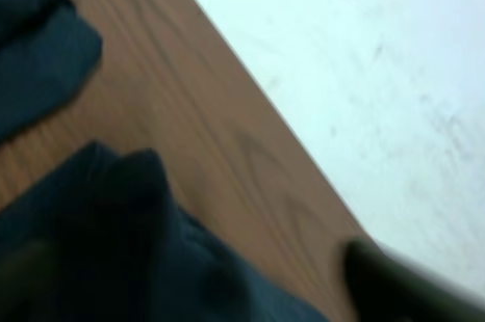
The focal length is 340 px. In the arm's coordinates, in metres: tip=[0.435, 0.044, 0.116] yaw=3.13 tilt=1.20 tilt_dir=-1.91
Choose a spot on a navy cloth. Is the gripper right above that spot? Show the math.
Navy cloth: at (151, 270)
Going straight down, the gripper lands at: (36, 307)
Gap right in the image ≈ 0.060 m
Gap up in the image ≈ 0.026 m
Image right, in the arm's axes = (cos(yaw), sin(yaw)) = (cos(3.13), sin(3.13)) = (-1.000, 0.012)
Image up, in the arm's axes = (-sin(yaw), cos(yaw)) = (-0.012, -1.000)
Move = gap right * image right + gap up * image up = 0.060 * (-1.000, 0.012) + 0.026 * (-0.012, -1.000) = (-0.060, -0.025) m
Goal = tip + move = (0.435, 0.044) + (-0.060, -0.025) = (0.375, 0.019) m
Length of the move = sqrt((-0.060)^2 + (-0.025)^2) = 0.065 m
Lined up (within 0.02 m)? 0.065 >= 0.02, so no
